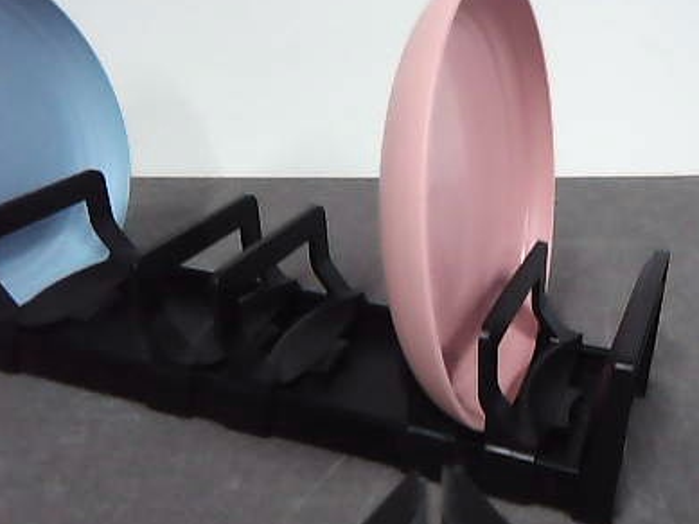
the spot at (653,133) observed depth: 72 cm
closer one (the spot at (559,223), the spot at (398,325)): the spot at (398,325)
camera range to the spot at (685,133): 72 cm
range to the spot at (547,375): 39 cm
